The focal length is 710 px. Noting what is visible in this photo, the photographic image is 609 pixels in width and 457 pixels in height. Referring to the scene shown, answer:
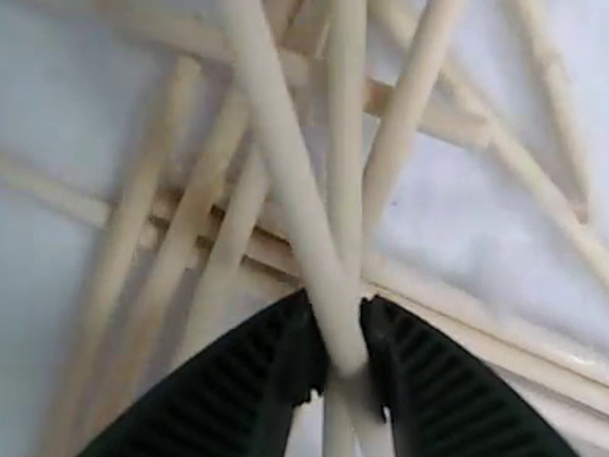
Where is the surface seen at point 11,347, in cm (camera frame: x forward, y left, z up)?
(16.2, 6.2, -2.6)

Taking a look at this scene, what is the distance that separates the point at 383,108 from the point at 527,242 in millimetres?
38

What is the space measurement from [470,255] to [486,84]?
0.033m

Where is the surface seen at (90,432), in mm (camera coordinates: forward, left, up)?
(163, 47, -45)

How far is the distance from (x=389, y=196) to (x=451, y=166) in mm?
13

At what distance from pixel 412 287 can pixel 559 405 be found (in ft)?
0.128

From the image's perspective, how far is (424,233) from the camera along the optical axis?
0.137 m

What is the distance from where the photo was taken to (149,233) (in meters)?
0.149

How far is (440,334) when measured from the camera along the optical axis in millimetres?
119

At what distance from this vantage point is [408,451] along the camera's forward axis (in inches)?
3.80

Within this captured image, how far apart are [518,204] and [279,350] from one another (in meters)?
0.053

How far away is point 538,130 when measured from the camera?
0.420 ft

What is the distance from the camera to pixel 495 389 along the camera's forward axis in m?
0.104

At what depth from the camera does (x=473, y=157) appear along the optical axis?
0.132 m

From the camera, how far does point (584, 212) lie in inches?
5.13

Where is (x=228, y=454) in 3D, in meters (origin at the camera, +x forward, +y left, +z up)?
(0.094, 0.010, -0.029)

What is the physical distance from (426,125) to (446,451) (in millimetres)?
62

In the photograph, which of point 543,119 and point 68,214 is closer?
point 543,119

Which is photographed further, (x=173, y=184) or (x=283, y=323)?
(x=173, y=184)

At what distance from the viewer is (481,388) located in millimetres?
105

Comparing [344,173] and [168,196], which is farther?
[168,196]
